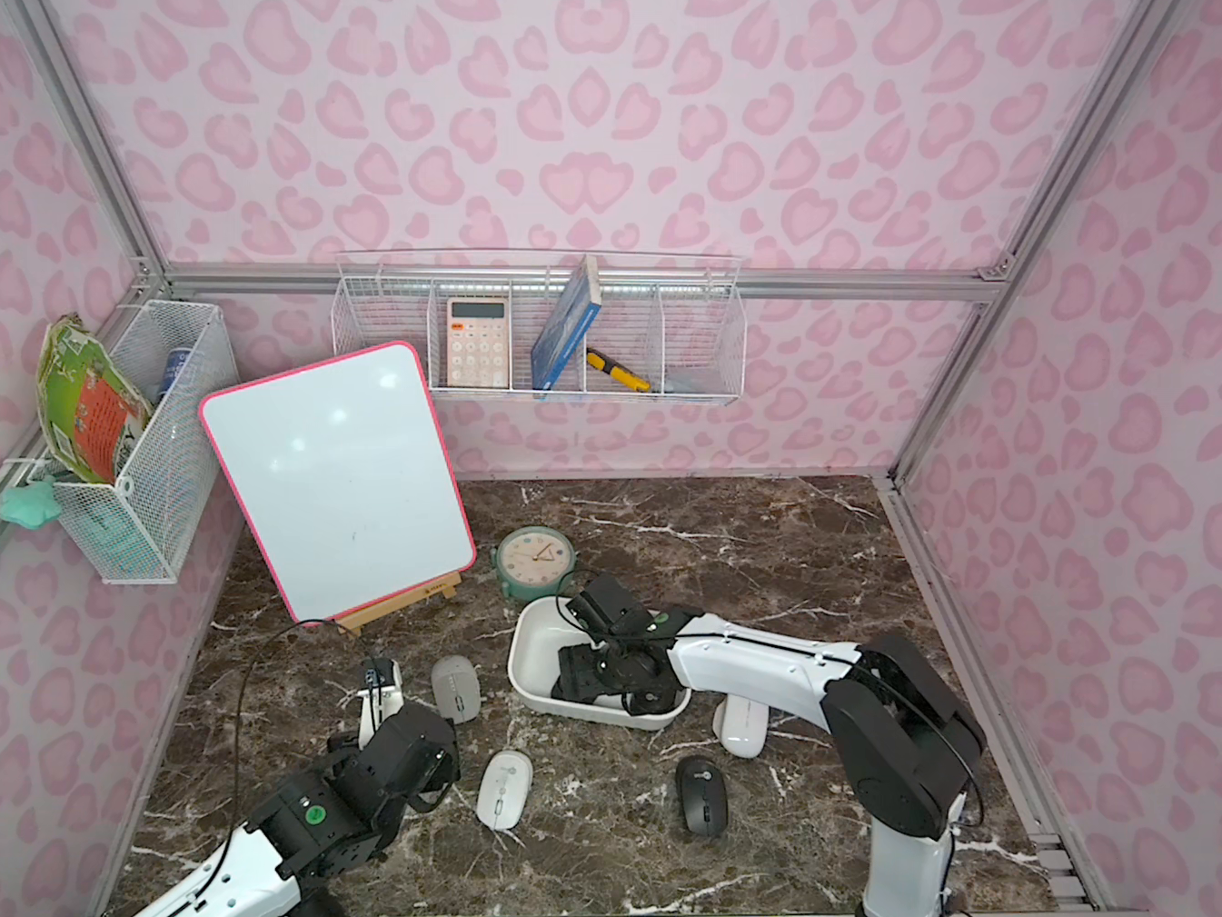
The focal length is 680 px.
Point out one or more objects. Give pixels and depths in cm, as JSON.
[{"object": "glossy white mouse", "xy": [742, 732], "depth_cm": 90.2}, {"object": "black ribbed mouse", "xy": [702, 785], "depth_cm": 85.5}, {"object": "wooden whiteboard stand", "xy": [448, 585], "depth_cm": 102.8}, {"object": "white wire shelf back", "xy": [514, 323], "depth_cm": 101.2}, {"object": "yellow utility knife", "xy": [629, 380], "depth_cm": 99.9}, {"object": "pink calculator", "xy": [478, 331], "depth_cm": 96.5}]
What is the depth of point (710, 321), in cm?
101.7
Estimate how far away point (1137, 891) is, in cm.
79.5
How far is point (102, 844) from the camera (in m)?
0.870
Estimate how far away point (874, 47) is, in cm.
77.9
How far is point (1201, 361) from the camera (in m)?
0.715
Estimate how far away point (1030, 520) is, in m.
0.964
